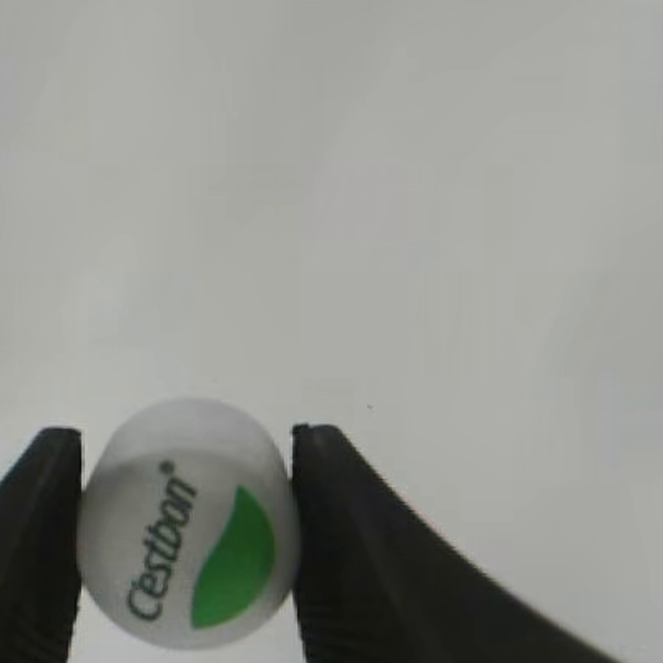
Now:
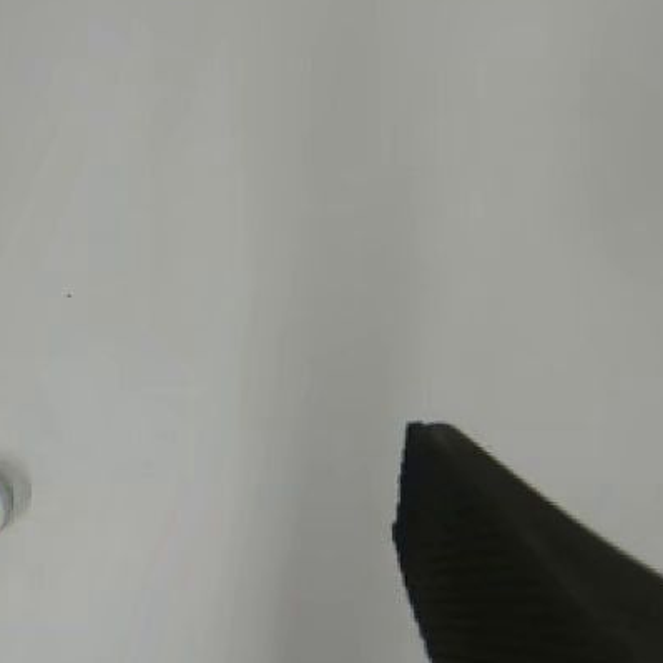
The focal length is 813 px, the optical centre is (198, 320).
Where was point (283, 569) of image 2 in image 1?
out of view
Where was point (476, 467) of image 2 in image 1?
on the gripper
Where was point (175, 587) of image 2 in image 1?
out of view
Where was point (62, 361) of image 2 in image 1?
hidden
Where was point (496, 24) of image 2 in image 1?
out of view
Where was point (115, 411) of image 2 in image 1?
hidden
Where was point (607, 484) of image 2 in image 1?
out of view
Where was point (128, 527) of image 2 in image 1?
hidden
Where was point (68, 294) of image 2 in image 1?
[369, 404]
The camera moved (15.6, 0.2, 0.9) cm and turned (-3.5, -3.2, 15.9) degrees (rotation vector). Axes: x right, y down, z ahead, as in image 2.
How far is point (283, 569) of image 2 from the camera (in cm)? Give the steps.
Match in image 1: out of view, so can't triangulate
Depth ≈ 36.3 cm
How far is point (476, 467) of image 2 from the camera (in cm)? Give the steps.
Match in image 1: it moves with the camera, so can't triangulate
Depth ≈ 10.2 cm
